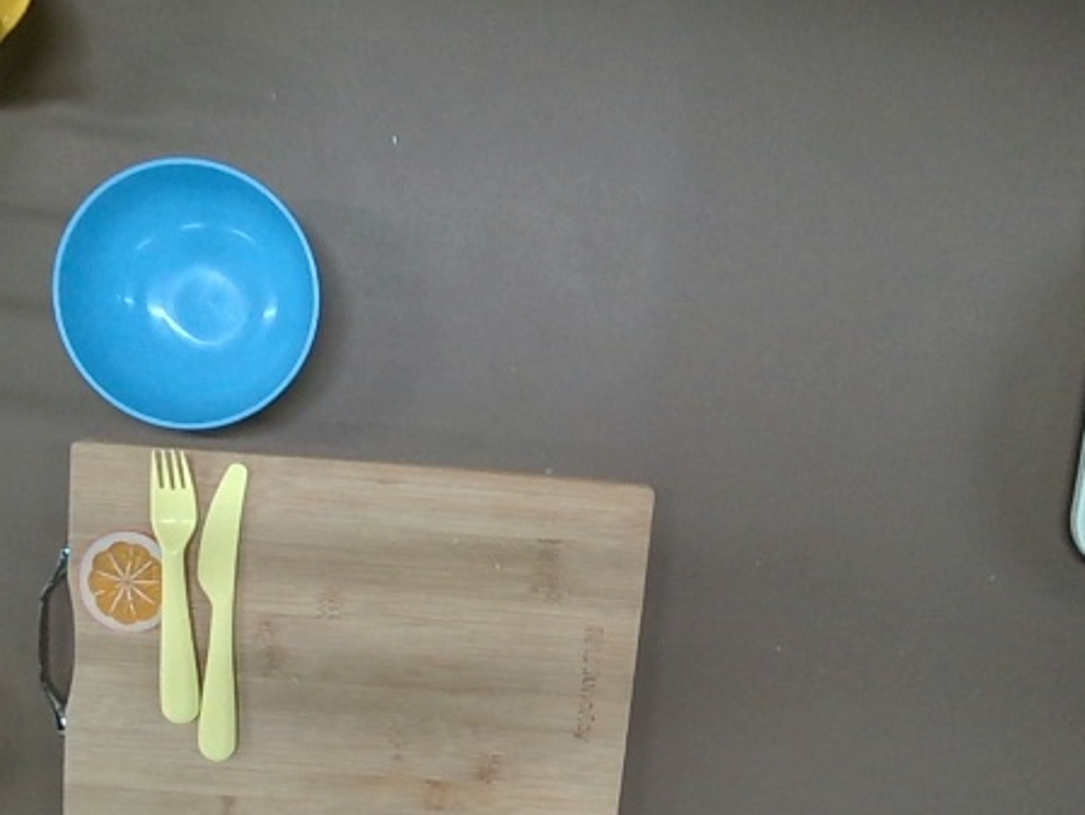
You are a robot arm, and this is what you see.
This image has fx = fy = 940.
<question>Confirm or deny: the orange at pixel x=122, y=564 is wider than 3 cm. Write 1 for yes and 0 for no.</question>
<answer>1</answer>
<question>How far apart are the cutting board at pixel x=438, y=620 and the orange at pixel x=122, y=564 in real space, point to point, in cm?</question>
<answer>18.2</answer>
